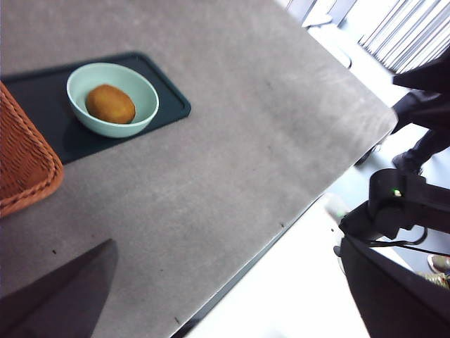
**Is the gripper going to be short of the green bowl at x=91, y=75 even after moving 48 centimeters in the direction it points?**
no

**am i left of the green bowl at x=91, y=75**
no

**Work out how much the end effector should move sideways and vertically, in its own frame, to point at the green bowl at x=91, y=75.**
left by 20.3 centimeters / up by 3.5 centimeters

